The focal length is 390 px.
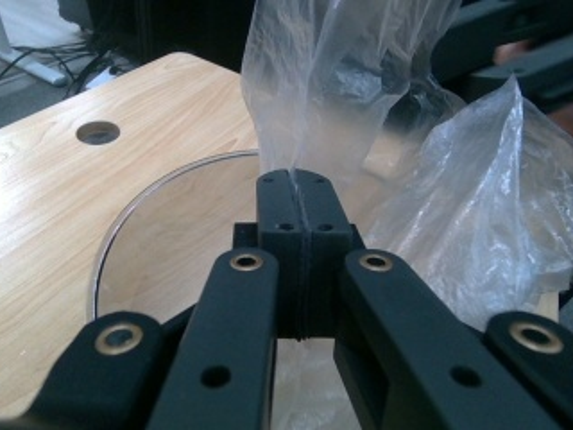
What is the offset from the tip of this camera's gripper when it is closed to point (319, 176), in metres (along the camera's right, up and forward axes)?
(0.011, 0.007, 0.013)

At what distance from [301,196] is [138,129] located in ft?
1.369

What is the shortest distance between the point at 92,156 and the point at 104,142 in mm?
29

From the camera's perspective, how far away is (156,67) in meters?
0.581

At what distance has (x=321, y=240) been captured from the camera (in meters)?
0.087

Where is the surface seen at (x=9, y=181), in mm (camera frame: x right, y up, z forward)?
(-276, 33, 371)

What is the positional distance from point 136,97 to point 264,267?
51.1cm

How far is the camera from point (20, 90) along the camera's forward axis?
1.526 meters

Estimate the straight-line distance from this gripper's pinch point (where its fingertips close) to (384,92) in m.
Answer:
0.069

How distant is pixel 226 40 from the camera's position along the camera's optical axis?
1406 mm

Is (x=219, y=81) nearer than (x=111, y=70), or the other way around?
(x=219, y=81)

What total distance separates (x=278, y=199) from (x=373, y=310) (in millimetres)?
45

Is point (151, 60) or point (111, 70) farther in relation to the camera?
point (111, 70)

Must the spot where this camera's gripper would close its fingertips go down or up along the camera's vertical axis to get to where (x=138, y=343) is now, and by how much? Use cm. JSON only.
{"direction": "down", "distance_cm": 2.4}

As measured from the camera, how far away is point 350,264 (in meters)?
0.078

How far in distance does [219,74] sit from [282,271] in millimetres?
567

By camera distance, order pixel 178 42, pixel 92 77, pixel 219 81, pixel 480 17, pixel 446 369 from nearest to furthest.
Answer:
pixel 446 369 → pixel 480 17 → pixel 219 81 → pixel 178 42 → pixel 92 77

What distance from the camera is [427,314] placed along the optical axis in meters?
0.064

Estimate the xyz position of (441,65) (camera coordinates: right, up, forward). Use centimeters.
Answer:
(6.7, 6.5, 17.0)

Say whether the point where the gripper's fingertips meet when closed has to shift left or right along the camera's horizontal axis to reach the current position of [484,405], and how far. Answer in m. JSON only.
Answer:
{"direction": "right", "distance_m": 0.024}

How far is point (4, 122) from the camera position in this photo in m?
1.378

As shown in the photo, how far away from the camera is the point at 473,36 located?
6.68 inches

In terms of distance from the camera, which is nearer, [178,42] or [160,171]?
[160,171]

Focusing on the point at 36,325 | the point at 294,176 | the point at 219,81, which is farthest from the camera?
the point at 219,81

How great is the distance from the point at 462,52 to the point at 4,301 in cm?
34.3

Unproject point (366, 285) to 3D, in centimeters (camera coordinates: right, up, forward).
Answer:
(1.4, -1.3, 7.1)

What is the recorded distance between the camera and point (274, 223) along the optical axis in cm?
9.0
